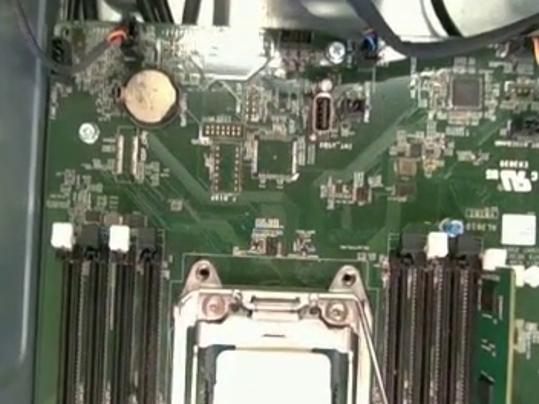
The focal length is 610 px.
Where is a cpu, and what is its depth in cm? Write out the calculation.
Location: (265, 400)
Opposite edges: (213, 403), (331, 403)
Apparent size = 331 - 213 = 118 px
Actual size: about 4.4 cm
Distance from the camera = focal length * actual size / apparent size = 610 * 4.4 / 118 = 22.7 cm
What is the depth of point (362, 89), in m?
0.239
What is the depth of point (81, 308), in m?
0.233
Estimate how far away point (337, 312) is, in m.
0.231
